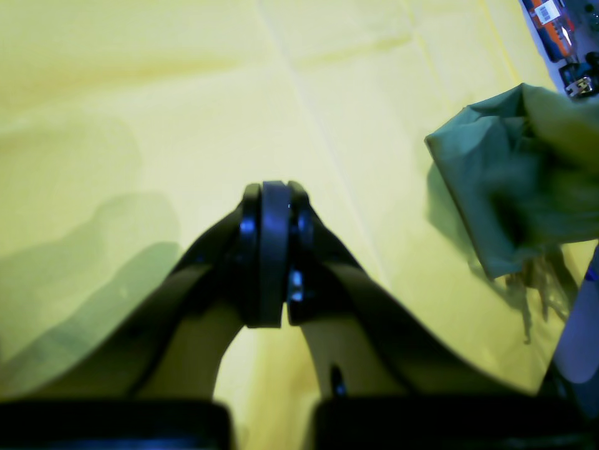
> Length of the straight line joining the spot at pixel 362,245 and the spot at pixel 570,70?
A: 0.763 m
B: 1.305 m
A: 0.763 m
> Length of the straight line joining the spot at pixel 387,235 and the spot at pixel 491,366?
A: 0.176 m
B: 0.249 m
A: 0.176 m
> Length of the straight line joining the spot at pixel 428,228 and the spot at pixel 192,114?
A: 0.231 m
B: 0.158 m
A: 0.231 m
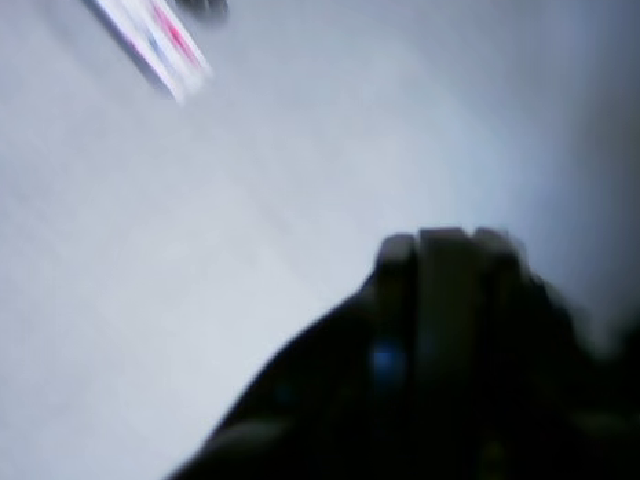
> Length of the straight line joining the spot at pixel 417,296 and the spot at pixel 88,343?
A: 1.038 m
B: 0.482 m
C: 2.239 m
A: 1.038 m
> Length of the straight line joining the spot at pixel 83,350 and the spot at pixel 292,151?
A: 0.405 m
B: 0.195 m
A: 0.405 m
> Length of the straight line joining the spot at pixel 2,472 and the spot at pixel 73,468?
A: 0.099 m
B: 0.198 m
A: 0.099 m
